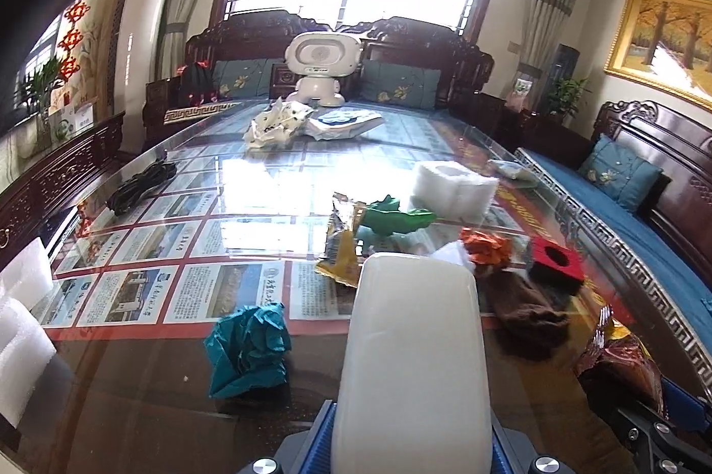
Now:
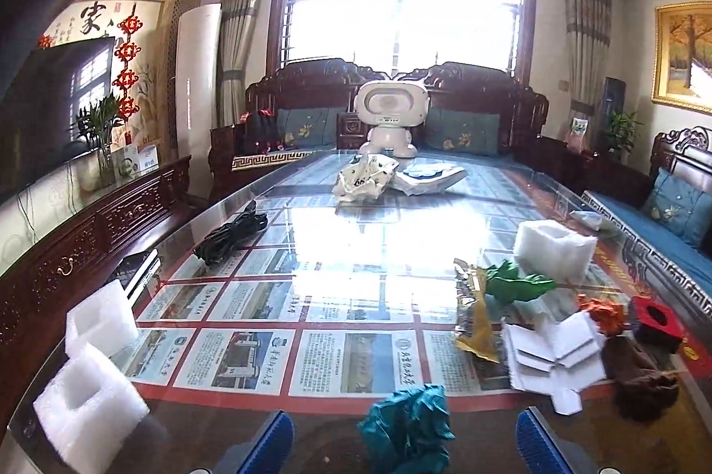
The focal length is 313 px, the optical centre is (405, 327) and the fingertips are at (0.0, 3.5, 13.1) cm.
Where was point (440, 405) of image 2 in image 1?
[272, 319]
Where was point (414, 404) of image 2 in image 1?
[249, 318]
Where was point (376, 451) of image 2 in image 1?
[213, 364]
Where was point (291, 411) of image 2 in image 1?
[162, 337]
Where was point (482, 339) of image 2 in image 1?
[346, 266]
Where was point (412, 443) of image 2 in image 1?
[244, 356]
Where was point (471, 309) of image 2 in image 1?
[336, 238]
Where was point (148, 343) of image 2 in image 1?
[60, 292]
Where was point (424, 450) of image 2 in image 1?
[258, 364]
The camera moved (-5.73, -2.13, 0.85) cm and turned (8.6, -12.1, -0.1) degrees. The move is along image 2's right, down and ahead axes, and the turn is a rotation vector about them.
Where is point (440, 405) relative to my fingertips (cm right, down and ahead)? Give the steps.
In image 1: (272, 319)
Lens distortion: too large to triangulate
Depth by eye ≈ 16.8 cm
Right of the camera ≈ 2.0 cm
Down from the camera ≈ 4.3 cm
Offset = (right, down, depth) - fingertips = (2.0, 4.3, 16.8) - (0.0, 3.5, 13.1) = (2.0, 0.8, 3.7) cm
Is that point where the fingertips would close? no
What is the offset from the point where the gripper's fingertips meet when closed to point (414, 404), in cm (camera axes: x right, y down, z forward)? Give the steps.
In image 1: (249, 318)
Lens distortion: too large to triangulate
Depth by eye ≈ 16.7 cm
Right of the camera = (x - centre x) × depth / focal length = (414 - 405) × 16.7 / 313 = 0.5 cm
Down from the camera = (y - centre y) × depth / focal length = (404 - 327) × 16.7 / 313 = 4.1 cm
Offset = (right, down, depth) - fingertips = (0.5, 4.1, 16.7) - (0.0, 3.5, 13.1) = (0.5, 0.6, 3.6) cm
Is that point where the fingertips would close? no
